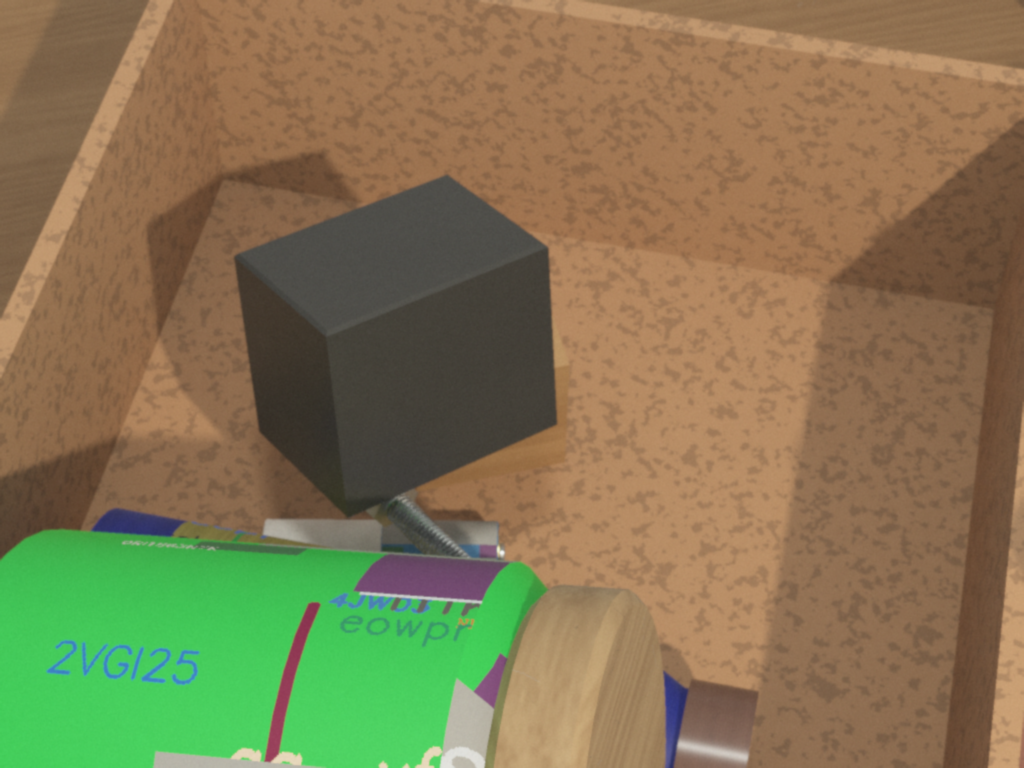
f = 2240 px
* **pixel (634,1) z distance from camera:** 60 cm
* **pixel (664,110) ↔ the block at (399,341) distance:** 12 cm
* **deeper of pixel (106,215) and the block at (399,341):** Pixel (106,215)
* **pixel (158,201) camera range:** 50 cm
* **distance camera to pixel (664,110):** 50 cm
